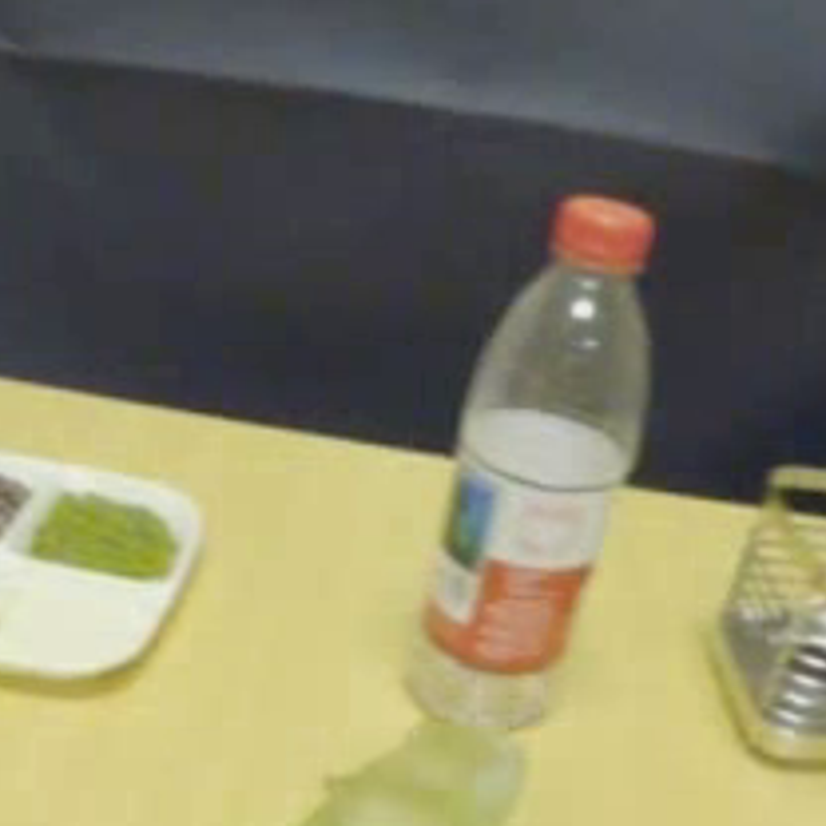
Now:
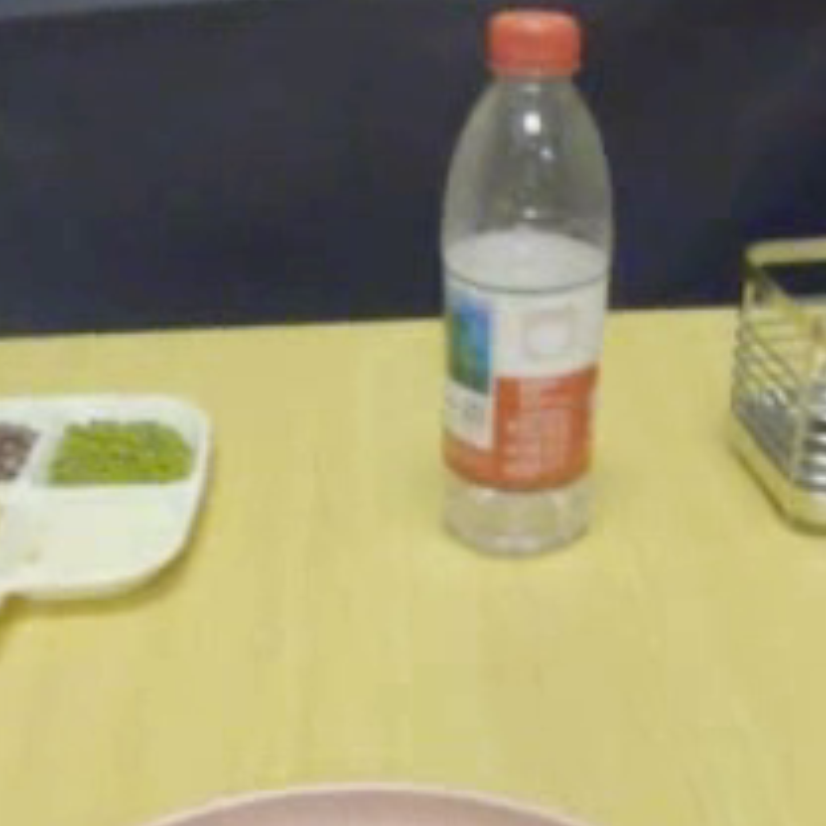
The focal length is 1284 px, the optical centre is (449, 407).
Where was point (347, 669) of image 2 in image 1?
[263, 809]
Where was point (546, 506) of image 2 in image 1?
[510, 688]
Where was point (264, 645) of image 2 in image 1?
[188, 767]
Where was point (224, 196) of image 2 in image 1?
[277, 286]
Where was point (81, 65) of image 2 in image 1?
[169, 128]
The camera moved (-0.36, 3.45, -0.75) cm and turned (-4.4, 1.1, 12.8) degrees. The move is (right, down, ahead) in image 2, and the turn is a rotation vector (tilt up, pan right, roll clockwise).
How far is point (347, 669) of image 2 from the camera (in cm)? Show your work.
Same point in image 1: (263, 809)
Lens distortion: too large to triangulate
Estimated depth ≈ 45.1 cm
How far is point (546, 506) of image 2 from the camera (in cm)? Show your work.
Same point in image 1: (510, 688)
Lens distortion: too large to triangulate
Estimated depth ≈ 51.2 cm
